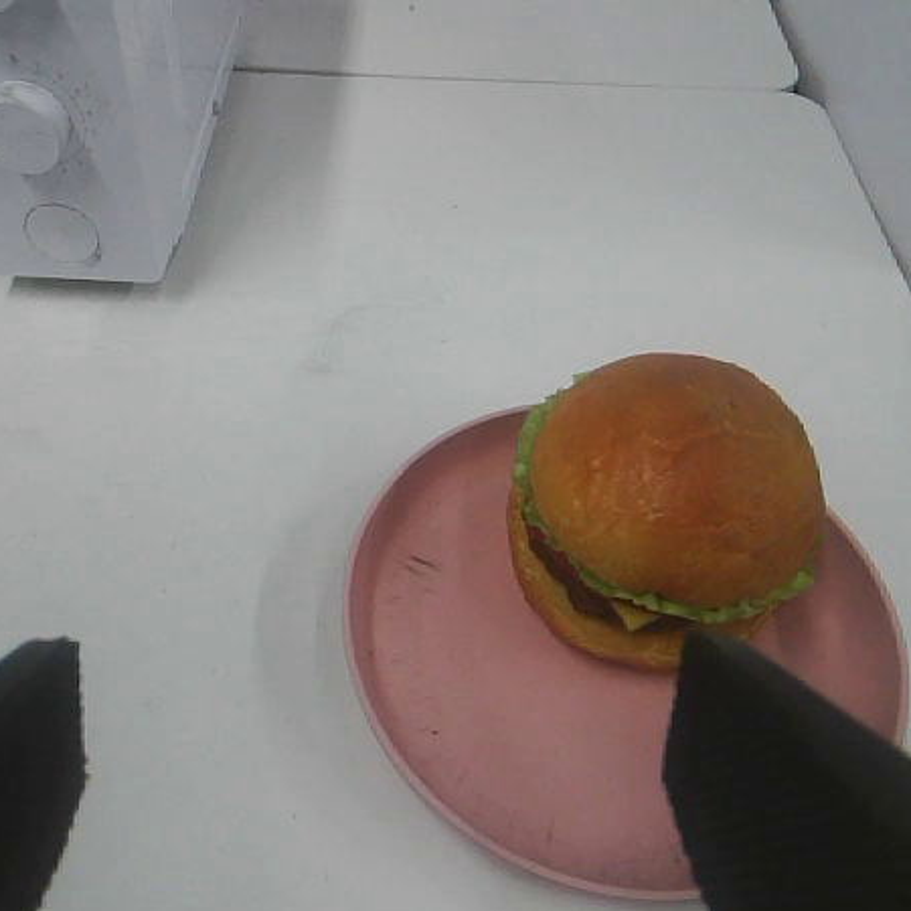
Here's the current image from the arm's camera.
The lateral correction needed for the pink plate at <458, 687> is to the right.
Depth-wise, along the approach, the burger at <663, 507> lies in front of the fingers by one hundred eighty-three millimetres.
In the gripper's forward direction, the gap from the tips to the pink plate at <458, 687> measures two hundred twenty millimetres.
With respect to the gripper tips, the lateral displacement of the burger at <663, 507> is ninety-two millimetres right.
